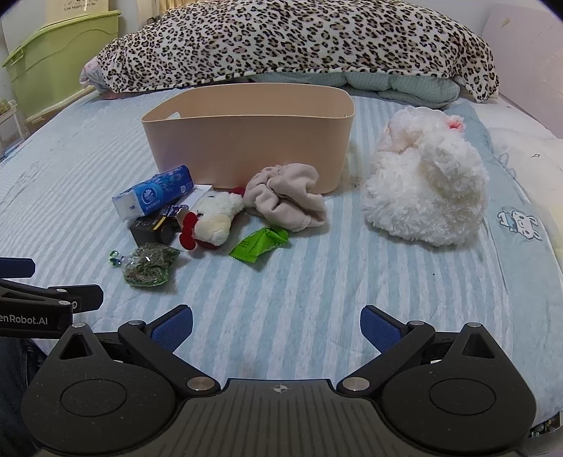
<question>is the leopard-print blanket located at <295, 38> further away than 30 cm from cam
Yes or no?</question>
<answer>Yes.</answer>
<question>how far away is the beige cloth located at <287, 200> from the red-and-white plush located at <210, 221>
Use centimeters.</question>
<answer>~8.5 cm.</answer>
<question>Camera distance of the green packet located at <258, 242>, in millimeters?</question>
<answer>~269 mm.</answer>
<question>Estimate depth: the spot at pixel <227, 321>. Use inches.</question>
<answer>~9.3 in.</answer>
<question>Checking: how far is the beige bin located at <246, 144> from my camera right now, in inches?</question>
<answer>~11.6 in.</answer>
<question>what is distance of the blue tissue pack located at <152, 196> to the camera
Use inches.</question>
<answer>~10.9 in.</answer>
